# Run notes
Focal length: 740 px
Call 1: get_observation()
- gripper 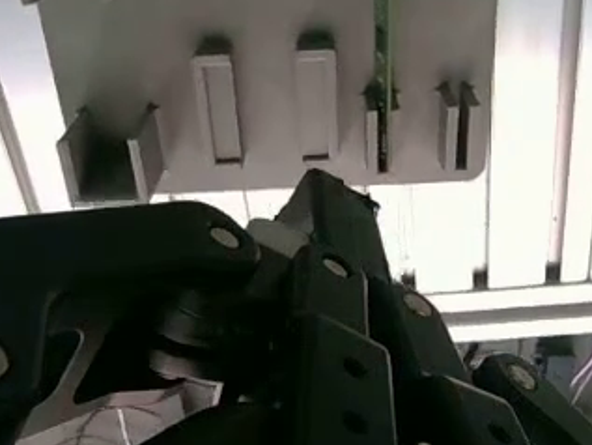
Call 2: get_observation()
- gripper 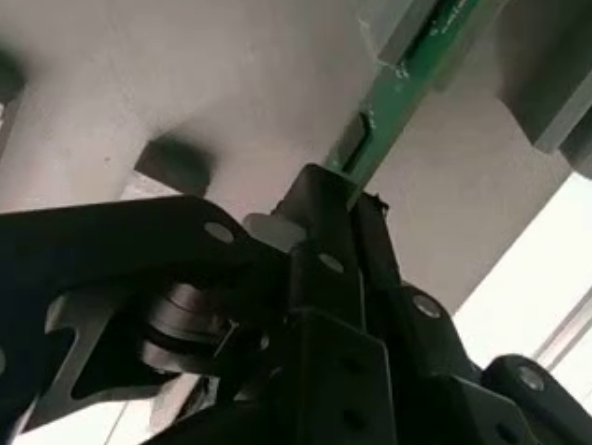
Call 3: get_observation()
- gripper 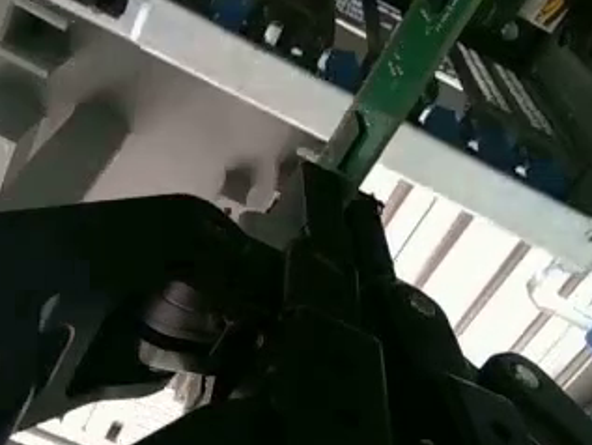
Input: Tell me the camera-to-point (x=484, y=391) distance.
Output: 10cm
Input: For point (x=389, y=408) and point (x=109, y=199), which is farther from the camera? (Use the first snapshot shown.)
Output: Point (x=109, y=199)
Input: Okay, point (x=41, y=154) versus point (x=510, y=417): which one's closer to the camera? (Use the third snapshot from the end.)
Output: Point (x=510, y=417)
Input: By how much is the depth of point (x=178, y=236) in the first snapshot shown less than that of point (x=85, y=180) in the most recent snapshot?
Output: 23cm
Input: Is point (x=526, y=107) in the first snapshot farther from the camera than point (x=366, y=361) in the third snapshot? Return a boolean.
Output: True
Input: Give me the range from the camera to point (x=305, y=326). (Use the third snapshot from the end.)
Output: 10cm
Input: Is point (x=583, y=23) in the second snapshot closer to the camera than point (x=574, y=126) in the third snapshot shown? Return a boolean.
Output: True
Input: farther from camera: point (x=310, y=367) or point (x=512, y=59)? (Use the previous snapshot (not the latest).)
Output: Point (x=512, y=59)
